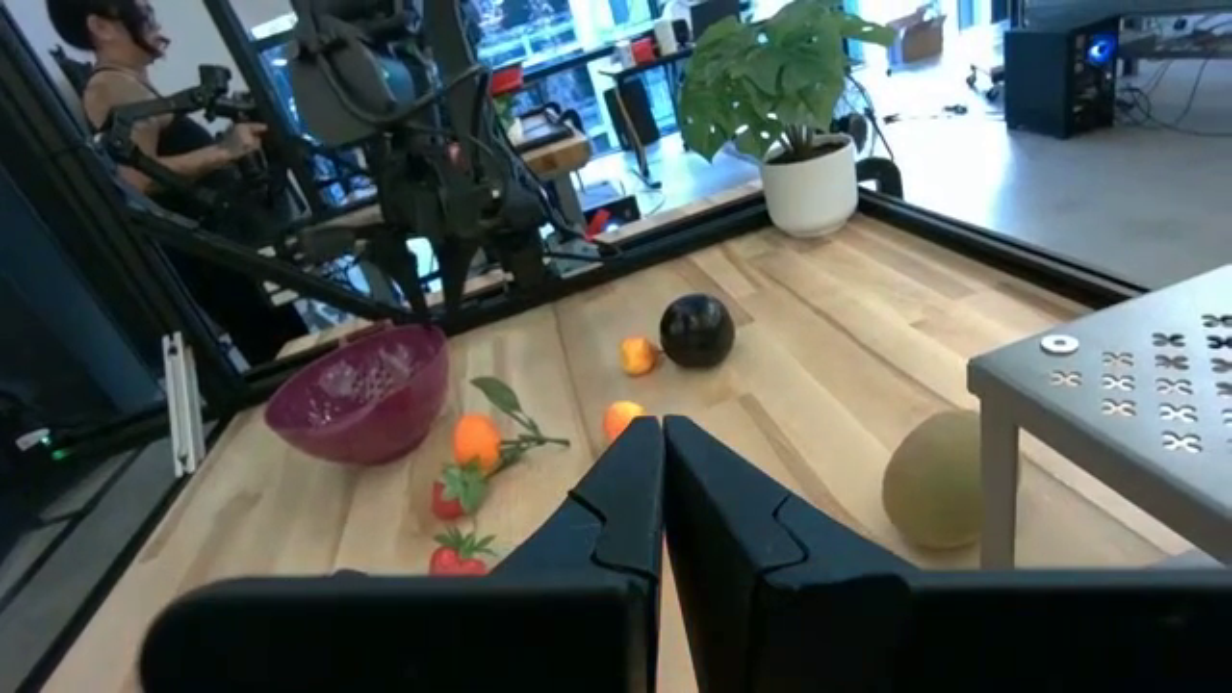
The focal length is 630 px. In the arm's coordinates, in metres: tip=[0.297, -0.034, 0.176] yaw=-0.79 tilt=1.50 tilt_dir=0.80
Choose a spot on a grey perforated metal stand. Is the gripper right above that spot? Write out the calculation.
Grey perforated metal stand: pixel (1113, 385)
Spot straight below the gripper: below the image
Offset right in the image ≈ 0.110 m
Offset up in the image ≈ 0.054 m
Image right, in the arm's axes = (cos(yaw), sin(yaw)) = (cos(-0.79), sin(-0.79)) = (0.704, -0.710)
Image up, in the arm's axes = (-sin(yaw), cos(yaw)) = (0.710, 0.704)
Move = offset right × image right + offset up × image up = 0.110 × (0.704, -0.710) + 0.054 × (0.710, 0.704) = (0.116, -0.040) m
Target = tip + move = (0.297, -0.034) + (0.116, -0.040) = (0.413, -0.074) m
Distance to move = √(0.116² + (-0.040)²) = 0.123 m
Lined up (within 0.02 m)? 0.123 ≥ 0.02, so no
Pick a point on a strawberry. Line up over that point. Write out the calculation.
Strawberry: pixel (459, 489)
Spot straight below the gripper: below the image
Offset right in the image ≈ -0.169 m
Offset up in the image ≈ 0.242 m
Image right, in the arm's axes = (cos(yaw), sin(yaw)) = (cos(-0.79), sin(-0.79)) = (0.704, -0.710)
Image up, in the arm's axes = (-sin(yaw), cos(yaw)) = (0.710, 0.704)
Move = offset right × image right + offset up × image up = -0.169 × (0.704, -0.710) + 0.242 × (0.710, 0.704) = (0.053, 0.290) m
Target = tip + move = (0.297, -0.034) + (0.053, 0.290) = (0.350, 0.256) m
Distance to move = √(0.053² + 0.290²) = 0.295 m
Lined up already (within 0.02 m)? 0.295 ≥ 0.02, so no
